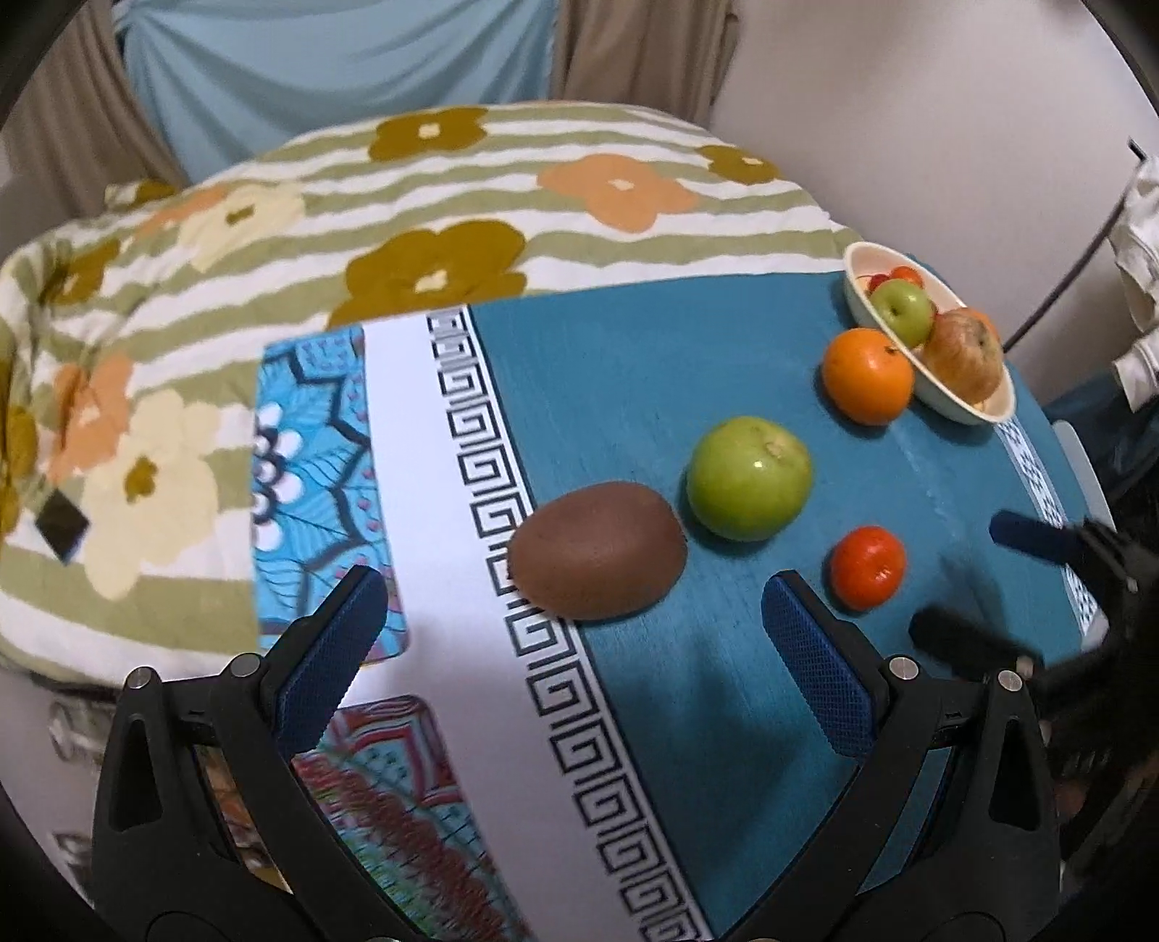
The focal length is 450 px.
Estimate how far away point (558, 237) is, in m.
0.594
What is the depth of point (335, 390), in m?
0.203
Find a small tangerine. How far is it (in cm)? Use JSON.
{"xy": [867, 566], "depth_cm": 15.7}
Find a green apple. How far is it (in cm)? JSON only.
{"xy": [747, 477], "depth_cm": 15.4}
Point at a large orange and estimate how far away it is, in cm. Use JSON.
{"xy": [867, 375], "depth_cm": 20.4}
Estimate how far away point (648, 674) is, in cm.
15.4
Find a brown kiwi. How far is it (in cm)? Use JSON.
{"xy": [597, 550], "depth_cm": 14.5}
